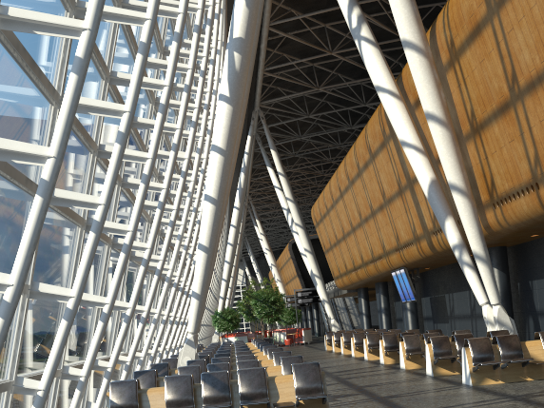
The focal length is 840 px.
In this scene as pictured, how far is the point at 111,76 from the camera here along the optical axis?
41.7 feet

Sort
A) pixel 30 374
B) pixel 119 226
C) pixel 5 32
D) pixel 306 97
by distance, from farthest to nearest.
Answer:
pixel 306 97, pixel 119 226, pixel 30 374, pixel 5 32

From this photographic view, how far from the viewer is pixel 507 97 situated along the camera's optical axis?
660 inches

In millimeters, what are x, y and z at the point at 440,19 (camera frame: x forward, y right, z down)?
(19266, 3718, -4028)

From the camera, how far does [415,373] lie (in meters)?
19.7

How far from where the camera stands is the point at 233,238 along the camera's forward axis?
5181cm

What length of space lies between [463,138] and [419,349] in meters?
5.45

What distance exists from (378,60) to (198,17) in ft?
28.1

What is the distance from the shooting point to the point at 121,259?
12.4m

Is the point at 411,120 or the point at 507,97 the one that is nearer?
the point at 507,97

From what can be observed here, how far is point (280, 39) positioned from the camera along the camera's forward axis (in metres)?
47.3

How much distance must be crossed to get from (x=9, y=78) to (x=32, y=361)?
4065 millimetres

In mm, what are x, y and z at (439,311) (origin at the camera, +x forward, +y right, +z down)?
(32528, 6522, 4181)

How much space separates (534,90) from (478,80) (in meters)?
2.48

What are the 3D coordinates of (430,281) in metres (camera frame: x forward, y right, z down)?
(33.76, 6.36, 3.15)

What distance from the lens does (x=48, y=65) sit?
9475 millimetres

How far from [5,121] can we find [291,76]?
4452 cm

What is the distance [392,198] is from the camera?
93.7ft

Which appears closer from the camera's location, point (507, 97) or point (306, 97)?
point (507, 97)

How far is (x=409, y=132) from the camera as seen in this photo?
22.5m

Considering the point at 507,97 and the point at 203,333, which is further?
the point at 203,333

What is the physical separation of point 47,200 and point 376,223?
26106 mm

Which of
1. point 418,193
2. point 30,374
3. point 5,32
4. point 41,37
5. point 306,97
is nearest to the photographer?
point 5,32
